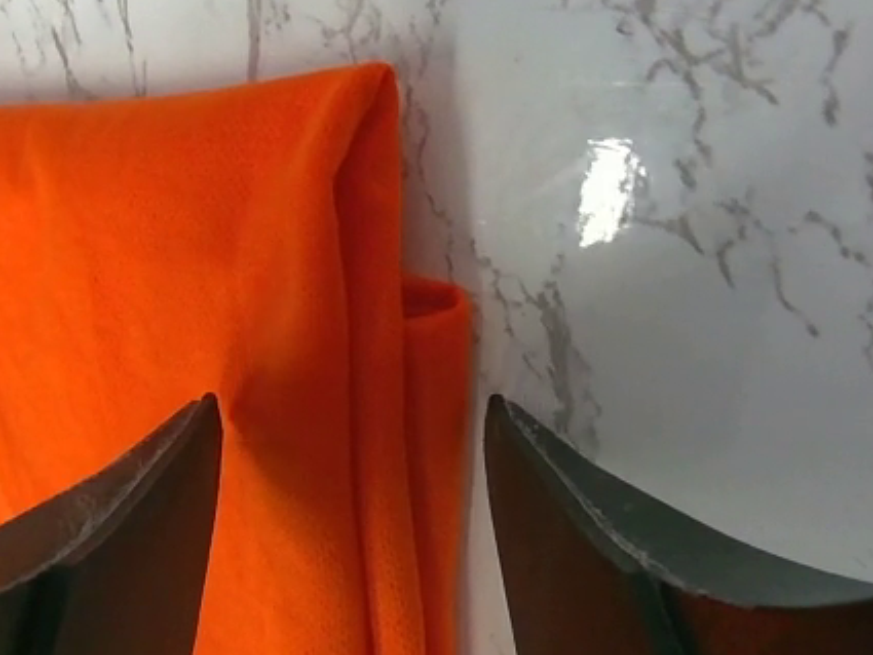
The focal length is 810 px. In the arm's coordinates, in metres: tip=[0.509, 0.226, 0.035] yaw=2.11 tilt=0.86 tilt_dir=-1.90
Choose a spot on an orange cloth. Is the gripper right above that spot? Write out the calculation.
Orange cloth: pixel (25, 280)
Spot straight below the gripper: (351, 424)
Gap right in the image ≈ -0.102 m
Gap up in the image ≈ 0.014 m
Image right, in the arm's axes = (cos(yaw), sin(yaw)) = (cos(2.11), sin(2.11)) = (-0.513, 0.858)
Image up, in the arm's axes = (-sin(yaw), cos(yaw)) = (-0.858, -0.513)
Move = gap right × image right + gap up × image up = -0.102 × (-0.513, 0.858) + 0.014 × (-0.858, -0.513) = (0.040, -0.095) m
Goal = tip + move = (0.509, 0.226) + (0.040, -0.095) = (0.549, 0.131) m
Length of the move = √(0.040² + (-0.095)²) = 0.103 m
Lined up (within 0.02 m)? 0.103 ≥ 0.02, so no
